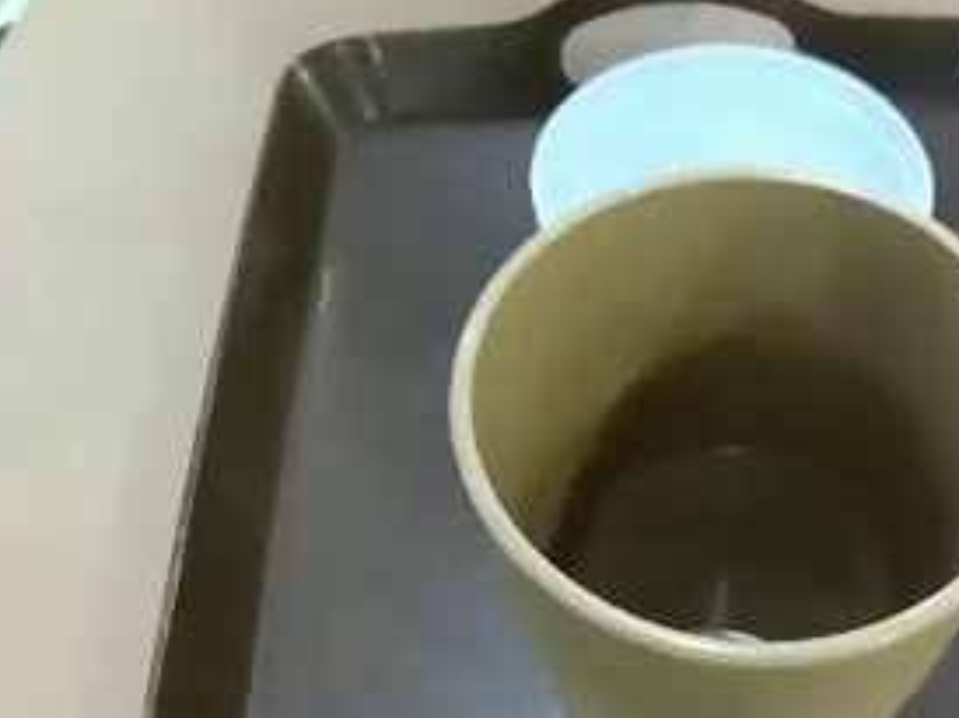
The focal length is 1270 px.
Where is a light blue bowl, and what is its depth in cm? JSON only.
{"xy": [708, 110], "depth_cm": 36.1}
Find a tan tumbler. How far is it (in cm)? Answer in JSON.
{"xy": [754, 401], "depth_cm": 24.6}
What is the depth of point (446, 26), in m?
0.44
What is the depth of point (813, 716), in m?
0.18
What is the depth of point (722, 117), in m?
0.36
